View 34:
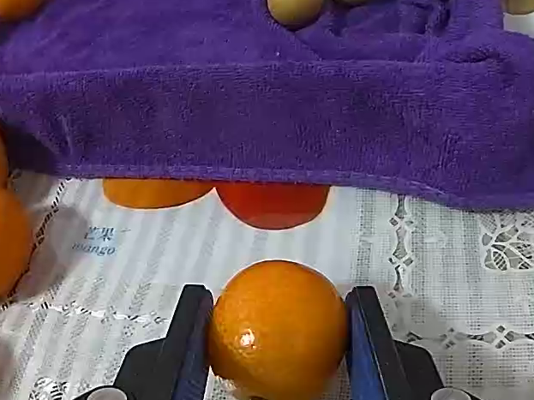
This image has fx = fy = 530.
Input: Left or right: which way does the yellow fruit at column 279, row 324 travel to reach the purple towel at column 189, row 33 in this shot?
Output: left
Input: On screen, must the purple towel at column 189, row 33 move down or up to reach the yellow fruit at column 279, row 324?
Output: down
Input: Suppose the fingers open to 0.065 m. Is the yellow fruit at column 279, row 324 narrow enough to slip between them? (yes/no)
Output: yes
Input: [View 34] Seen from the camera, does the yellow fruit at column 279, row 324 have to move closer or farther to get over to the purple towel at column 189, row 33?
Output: farther
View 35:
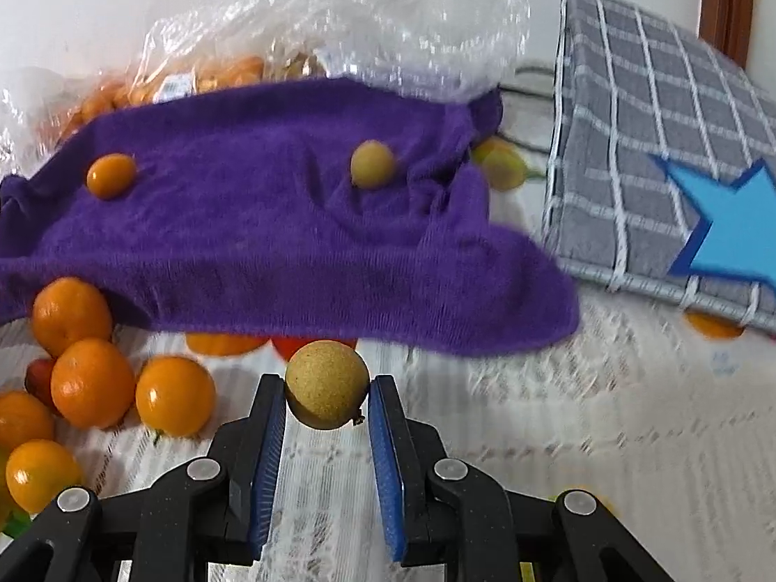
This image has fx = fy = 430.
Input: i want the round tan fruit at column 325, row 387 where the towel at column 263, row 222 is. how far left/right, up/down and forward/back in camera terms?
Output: left by 0.036 m, up by 0.062 m and forward by 0.128 m
